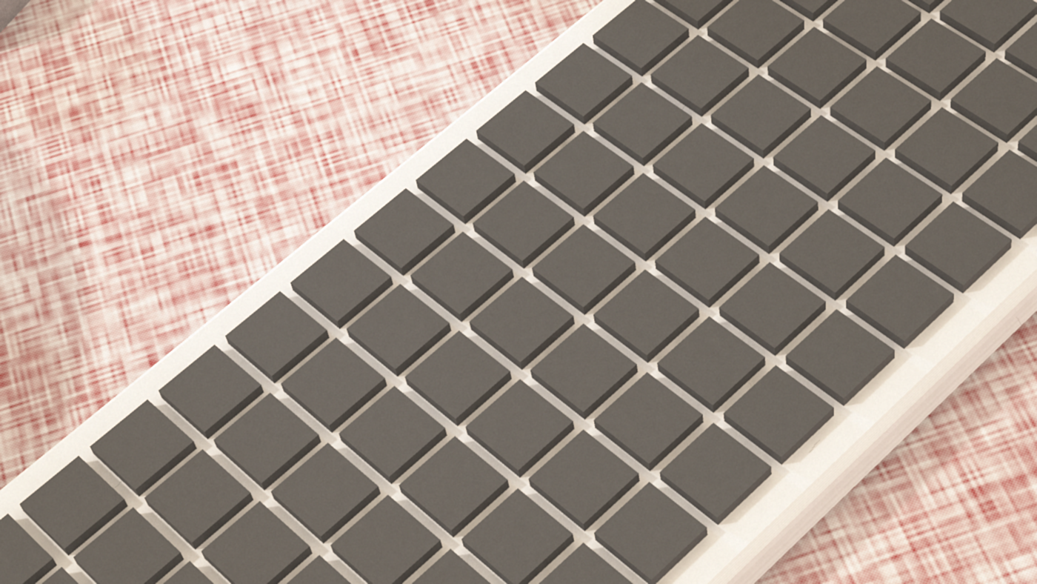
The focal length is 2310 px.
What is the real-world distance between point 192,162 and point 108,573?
123mm

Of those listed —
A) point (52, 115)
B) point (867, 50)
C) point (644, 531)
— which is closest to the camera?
point (644, 531)

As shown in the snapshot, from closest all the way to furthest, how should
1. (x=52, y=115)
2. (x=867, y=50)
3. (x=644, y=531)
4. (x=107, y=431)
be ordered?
(x=644, y=531) → (x=107, y=431) → (x=867, y=50) → (x=52, y=115)

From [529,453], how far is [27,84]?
7.21 inches

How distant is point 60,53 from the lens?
1.916ft

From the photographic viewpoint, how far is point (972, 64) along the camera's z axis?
20.61 inches

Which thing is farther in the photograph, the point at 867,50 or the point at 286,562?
the point at 867,50

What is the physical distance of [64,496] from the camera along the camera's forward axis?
0.48 meters

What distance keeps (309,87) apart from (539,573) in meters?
0.16

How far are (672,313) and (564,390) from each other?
0.03 metres

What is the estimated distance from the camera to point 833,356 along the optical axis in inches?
18.96

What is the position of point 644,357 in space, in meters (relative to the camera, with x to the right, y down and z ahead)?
(0.027, 0.014, 0.489)

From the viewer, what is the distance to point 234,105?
0.57 m

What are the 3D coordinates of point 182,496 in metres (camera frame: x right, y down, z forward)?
(-0.070, 0.043, 0.480)

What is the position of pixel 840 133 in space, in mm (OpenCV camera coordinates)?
(72, -36, 516)

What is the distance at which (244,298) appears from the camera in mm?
513

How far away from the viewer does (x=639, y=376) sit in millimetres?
488

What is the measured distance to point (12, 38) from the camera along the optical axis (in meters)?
0.59

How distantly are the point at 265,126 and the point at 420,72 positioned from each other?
0.04 m

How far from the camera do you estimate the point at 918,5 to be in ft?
1.77

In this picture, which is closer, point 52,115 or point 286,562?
point 286,562
